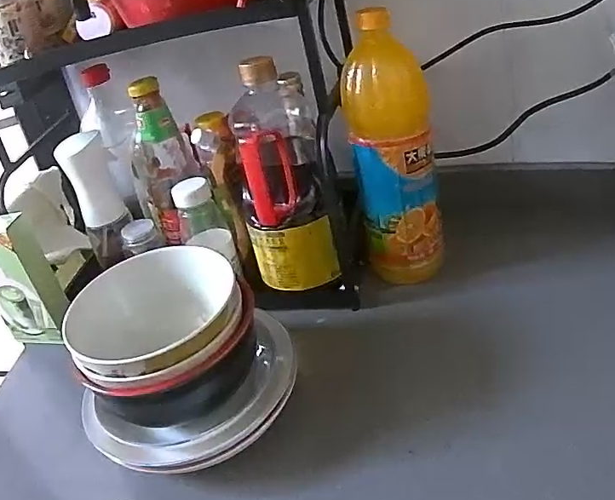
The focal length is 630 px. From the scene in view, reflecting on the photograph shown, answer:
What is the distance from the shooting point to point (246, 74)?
572 mm

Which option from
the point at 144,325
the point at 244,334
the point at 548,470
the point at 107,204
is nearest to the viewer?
the point at 548,470

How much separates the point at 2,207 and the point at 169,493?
387mm

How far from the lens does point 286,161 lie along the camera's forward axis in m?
0.60

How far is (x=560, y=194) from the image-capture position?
2.383 ft

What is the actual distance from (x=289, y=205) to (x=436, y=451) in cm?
26.9

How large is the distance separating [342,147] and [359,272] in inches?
5.46

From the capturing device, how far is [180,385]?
45.6 cm

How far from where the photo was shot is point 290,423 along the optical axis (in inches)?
20.94

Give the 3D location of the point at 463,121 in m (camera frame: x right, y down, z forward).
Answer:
(0.181, -0.156, 0.728)

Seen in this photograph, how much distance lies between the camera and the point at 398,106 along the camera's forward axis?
1.821ft

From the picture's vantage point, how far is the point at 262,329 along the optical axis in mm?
568

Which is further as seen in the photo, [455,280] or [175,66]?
[175,66]

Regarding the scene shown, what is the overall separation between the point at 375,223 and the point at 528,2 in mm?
301

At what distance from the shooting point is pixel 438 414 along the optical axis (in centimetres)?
50.8

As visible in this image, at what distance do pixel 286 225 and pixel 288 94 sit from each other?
126mm

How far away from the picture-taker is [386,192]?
602mm

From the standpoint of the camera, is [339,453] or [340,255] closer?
[339,453]

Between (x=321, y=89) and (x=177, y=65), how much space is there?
27.1 cm

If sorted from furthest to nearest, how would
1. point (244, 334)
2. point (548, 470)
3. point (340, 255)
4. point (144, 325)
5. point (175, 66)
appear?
1. point (175, 66)
2. point (340, 255)
3. point (144, 325)
4. point (244, 334)
5. point (548, 470)

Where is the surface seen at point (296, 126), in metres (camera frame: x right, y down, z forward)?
(-0.011, -0.117, 0.592)

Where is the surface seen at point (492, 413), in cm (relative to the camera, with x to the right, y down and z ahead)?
(15.3, 13.3, 49.6)

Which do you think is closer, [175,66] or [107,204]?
[107,204]
